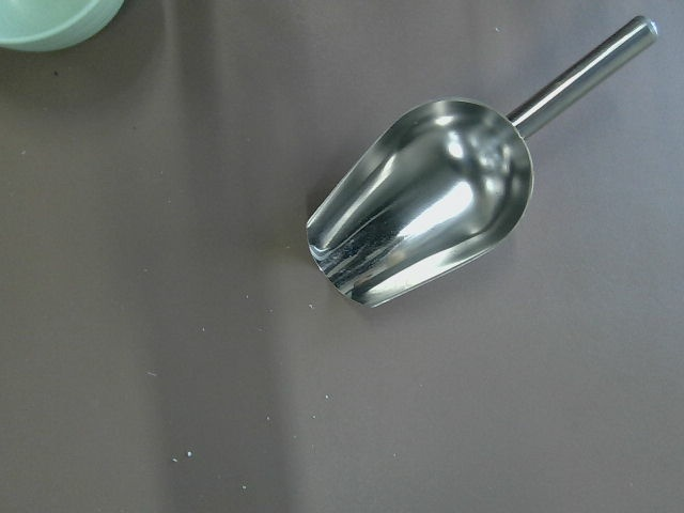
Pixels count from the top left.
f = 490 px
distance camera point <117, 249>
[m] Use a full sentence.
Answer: Relative to the camera, point <117, 249> sits at a depth of 0.337 m.
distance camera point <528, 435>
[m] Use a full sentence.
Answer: Relative to the camera, point <528, 435> sits at a depth of 0.338 m.
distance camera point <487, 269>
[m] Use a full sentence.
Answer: Relative to the camera, point <487, 269> sits at a depth of 0.336 m.
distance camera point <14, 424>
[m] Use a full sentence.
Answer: Relative to the camera, point <14, 424> sits at a depth of 0.341 m.
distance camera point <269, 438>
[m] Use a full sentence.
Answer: Relative to the camera, point <269, 438> sits at a depth of 0.339 m.
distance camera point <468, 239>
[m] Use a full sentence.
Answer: Relative to the camera, point <468, 239> sits at a depth of 0.305 m.
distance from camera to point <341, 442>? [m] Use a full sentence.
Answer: The scene depth at point <341, 442> is 0.339 m.
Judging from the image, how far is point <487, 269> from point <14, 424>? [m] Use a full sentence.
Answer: From point <487, 269> to point <14, 424> it is 0.343 m.
